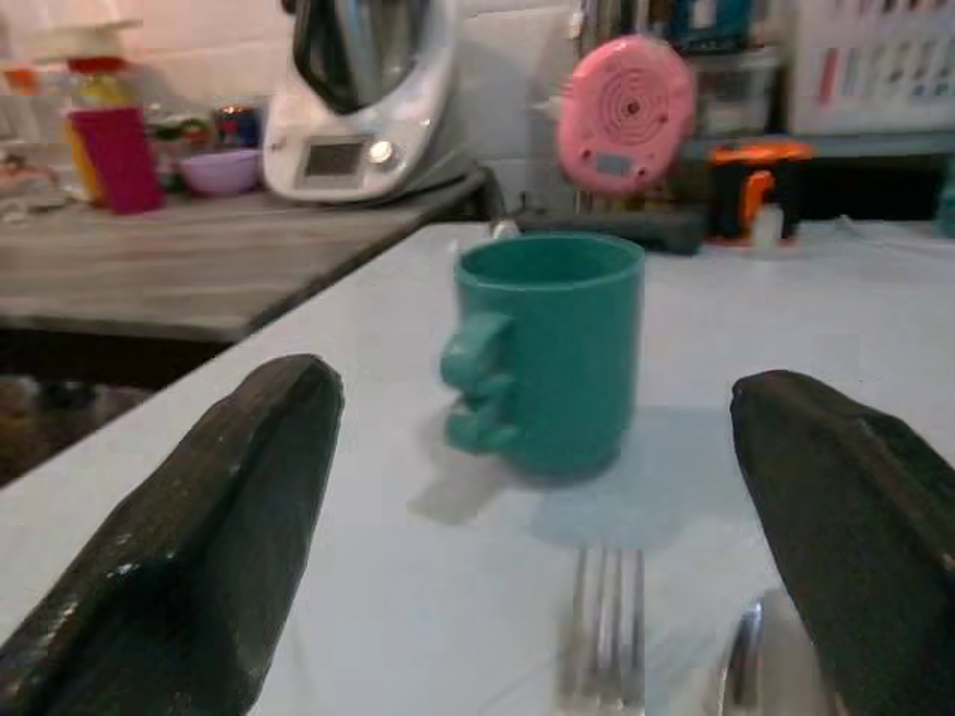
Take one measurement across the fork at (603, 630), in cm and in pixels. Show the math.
Real span: about 2.5 cm
Opposite edges: (560, 630), (643, 630)
Apparent span = 643 - 560 = 83 px
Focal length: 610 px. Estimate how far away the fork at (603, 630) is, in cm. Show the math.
Depth = focal length * real span / apparent span = 610 * 2.5 / 83 = 18.4 cm
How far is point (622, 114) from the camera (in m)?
0.563
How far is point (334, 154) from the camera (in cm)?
80.2
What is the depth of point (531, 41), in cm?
90.7
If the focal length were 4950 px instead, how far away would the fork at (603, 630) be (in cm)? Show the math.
Depth = focal length * real span / apparent span = 4950 * 2.5 / 83 = 149.1 cm
